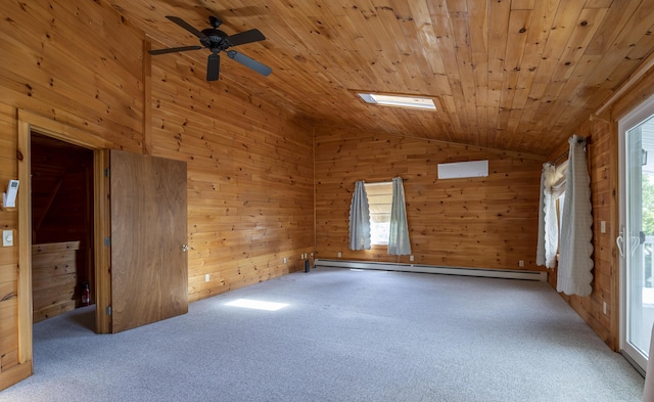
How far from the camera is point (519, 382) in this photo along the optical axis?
2.57 metres

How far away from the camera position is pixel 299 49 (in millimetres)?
3689

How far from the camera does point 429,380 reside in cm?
262

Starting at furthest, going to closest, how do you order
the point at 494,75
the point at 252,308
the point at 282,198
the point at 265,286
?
the point at 282,198 → the point at 265,286 → the point at 252,308 → the point at 494,75

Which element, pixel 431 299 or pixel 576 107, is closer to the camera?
pixel 576 107

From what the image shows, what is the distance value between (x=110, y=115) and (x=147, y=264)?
1.64 m

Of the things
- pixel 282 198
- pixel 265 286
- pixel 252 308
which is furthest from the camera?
pixel 282 198

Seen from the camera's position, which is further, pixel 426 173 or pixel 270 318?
pixel 426 173

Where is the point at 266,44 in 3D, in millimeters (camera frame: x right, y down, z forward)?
(-631, -1623, 3766)

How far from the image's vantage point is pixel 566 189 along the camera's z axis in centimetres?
391

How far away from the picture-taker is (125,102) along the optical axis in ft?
13.2

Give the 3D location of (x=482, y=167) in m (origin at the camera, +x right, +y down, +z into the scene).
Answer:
(2.90, -0.63, 6.75)

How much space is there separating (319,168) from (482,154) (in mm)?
3397

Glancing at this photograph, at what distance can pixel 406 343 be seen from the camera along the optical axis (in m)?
3.35

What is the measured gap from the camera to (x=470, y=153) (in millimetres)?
6895

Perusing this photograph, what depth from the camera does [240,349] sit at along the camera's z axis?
322 centimetres

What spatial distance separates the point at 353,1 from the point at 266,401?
8.91ft

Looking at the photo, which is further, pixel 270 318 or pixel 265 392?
pixel 270 318

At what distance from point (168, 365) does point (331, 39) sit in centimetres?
305

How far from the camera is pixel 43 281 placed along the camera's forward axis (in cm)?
431

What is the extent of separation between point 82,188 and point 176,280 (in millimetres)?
2386

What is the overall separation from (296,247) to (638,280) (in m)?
5.57

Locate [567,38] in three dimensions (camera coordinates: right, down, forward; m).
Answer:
(1.45, -0.98, 2.18)
